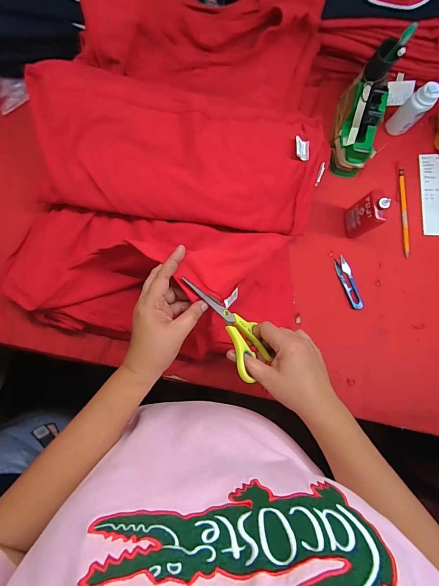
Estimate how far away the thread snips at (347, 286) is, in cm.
59.1
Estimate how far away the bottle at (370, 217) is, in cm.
55.2
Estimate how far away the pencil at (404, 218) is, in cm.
60.5
